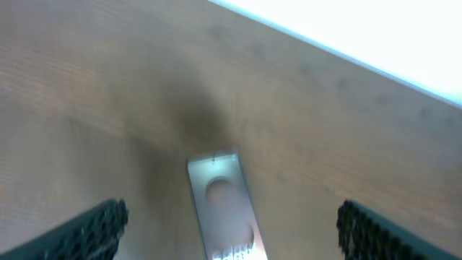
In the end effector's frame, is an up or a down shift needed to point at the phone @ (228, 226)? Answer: down
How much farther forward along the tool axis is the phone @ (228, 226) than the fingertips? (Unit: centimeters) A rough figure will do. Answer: about 14 cm
